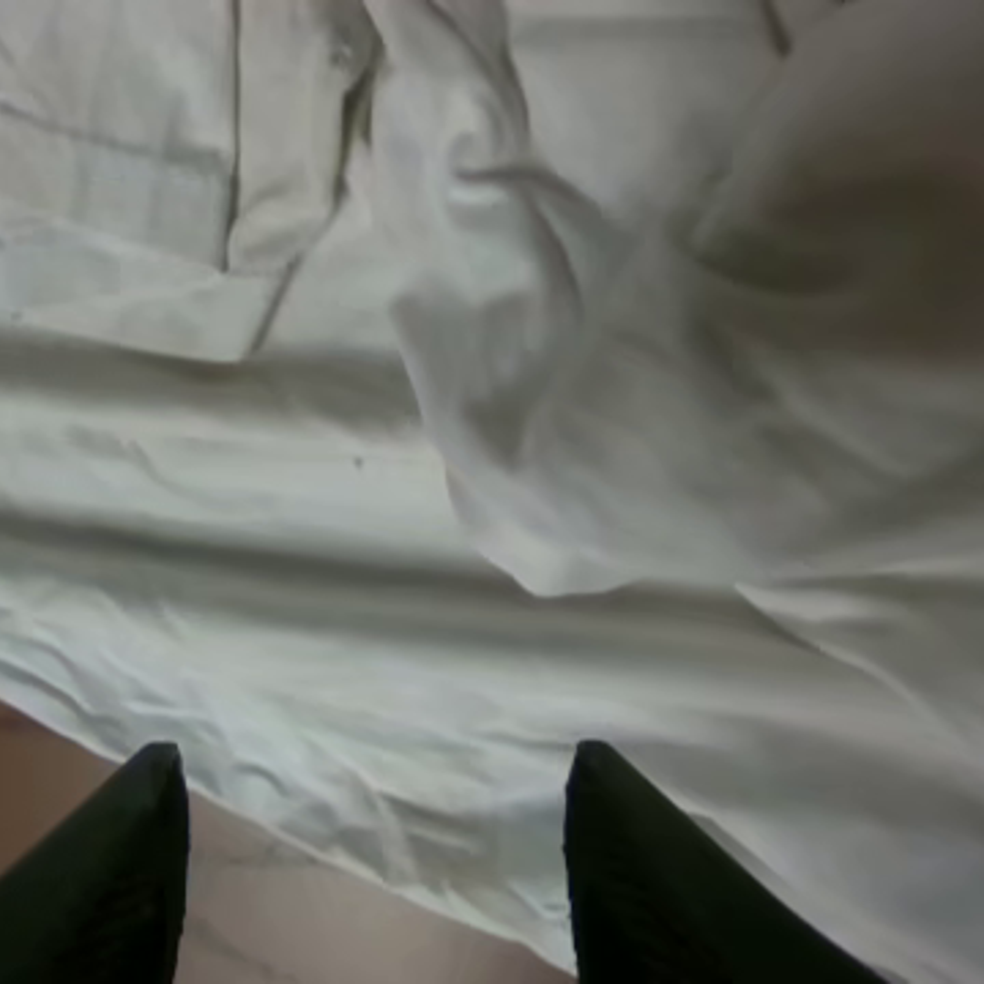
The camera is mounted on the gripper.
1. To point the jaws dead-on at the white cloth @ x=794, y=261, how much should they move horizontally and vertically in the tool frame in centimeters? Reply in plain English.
8.4 cm right and 3.9 cm up to line up with the white cloth @ x=794, y=261.
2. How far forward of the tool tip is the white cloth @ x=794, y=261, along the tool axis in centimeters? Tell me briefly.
11.0 cm along the approach axis.
